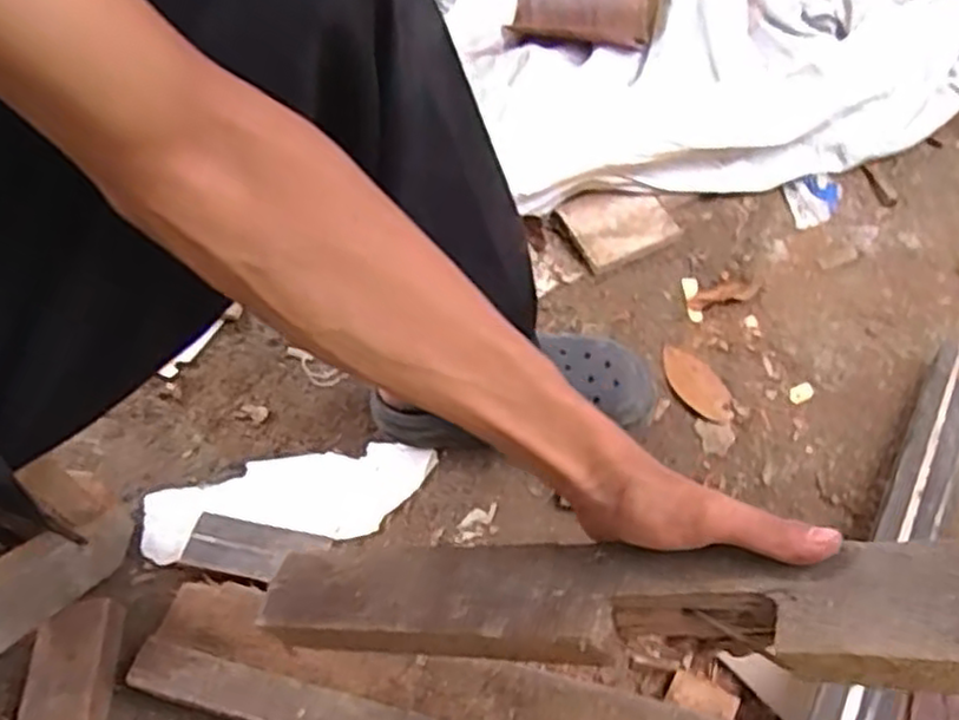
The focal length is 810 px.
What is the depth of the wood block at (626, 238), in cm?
93.2
